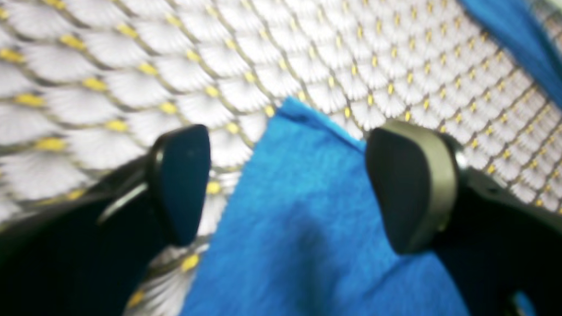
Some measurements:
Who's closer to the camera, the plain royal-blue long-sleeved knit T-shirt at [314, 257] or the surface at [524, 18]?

The plain royal-blue long-sleeved knit T-shirt at [314, 257]

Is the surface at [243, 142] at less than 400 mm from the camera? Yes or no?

Yes

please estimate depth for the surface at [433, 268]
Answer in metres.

0.196 m

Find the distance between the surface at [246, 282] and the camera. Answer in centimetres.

15.7 cm

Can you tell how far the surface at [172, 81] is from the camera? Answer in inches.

7.1 in

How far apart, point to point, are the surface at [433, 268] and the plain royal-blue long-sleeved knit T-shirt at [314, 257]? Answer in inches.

3.6 in

